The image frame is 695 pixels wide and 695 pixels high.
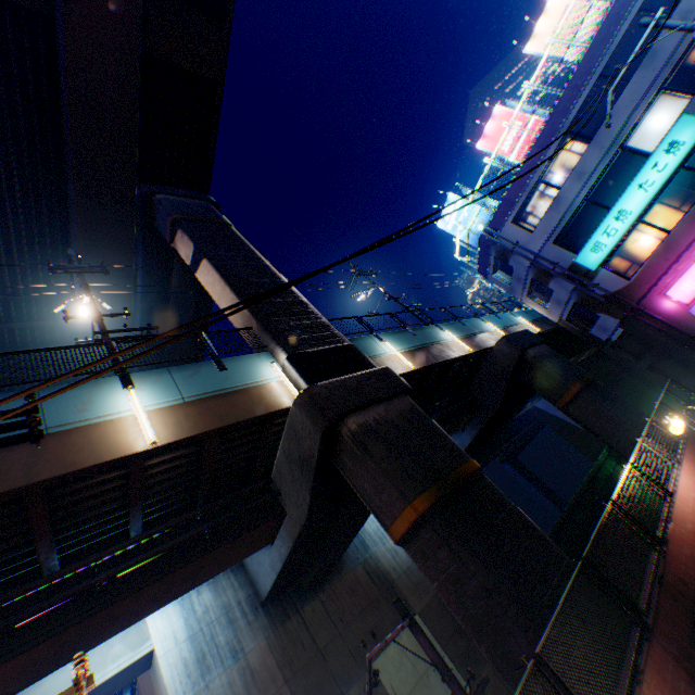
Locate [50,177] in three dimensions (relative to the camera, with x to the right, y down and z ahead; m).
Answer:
(-14.09, -8.06, 16.48)

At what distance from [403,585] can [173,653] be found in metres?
9.62

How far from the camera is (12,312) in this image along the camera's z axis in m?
18.8

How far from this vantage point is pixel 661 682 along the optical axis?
17.1 feet

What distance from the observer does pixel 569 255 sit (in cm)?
2078

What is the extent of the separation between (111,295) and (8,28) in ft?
37.3

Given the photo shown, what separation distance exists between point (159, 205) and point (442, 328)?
1630 centimetres

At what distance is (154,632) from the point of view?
1201cm

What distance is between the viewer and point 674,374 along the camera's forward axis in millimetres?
19406

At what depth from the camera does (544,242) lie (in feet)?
71.0

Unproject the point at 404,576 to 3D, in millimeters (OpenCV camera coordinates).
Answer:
(2720, 10905, 16578)

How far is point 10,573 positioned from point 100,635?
2790 mm

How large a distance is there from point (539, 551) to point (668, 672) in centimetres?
311

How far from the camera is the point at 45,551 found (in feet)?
24.9

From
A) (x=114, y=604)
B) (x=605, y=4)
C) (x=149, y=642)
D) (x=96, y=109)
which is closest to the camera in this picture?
(x=114, y=604)

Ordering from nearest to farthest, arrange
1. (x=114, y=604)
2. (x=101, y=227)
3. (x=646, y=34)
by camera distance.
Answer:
(x=114, y=604) < (x=646, y=34) < (x=101, y=227)

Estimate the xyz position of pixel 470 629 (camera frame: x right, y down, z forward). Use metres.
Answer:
(2.69, 6.15, 7.58)

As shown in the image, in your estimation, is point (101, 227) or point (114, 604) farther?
point (101, 227)

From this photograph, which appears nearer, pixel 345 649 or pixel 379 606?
pixel 345 649

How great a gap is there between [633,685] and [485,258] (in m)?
24.2

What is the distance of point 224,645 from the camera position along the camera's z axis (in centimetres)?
1236

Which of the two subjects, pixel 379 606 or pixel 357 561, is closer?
pixel 379 606

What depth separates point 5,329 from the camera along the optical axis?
19.1 m
